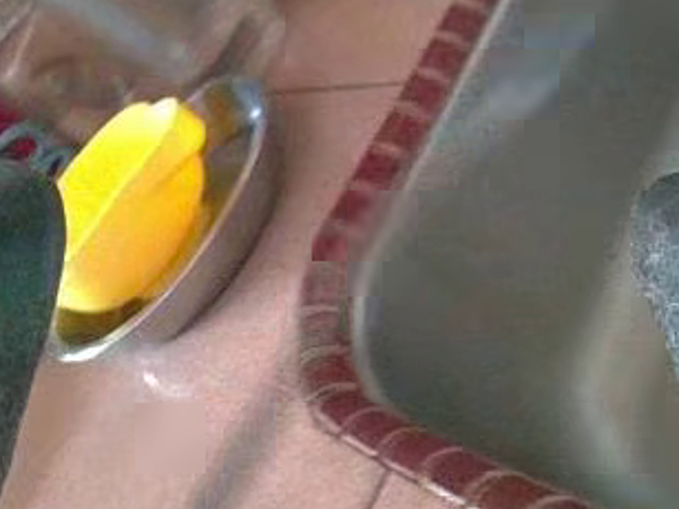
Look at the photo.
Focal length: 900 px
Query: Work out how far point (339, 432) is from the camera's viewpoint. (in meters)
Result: around 0.286 meters
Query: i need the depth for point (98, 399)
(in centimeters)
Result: around 42.7 centimeters
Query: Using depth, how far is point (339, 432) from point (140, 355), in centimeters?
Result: around 16.5 centimeters
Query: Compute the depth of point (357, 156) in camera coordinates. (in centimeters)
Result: around 37.2 centimeters
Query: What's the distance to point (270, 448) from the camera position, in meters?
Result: around 0.307 meters
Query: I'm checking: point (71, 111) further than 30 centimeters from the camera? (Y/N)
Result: Y
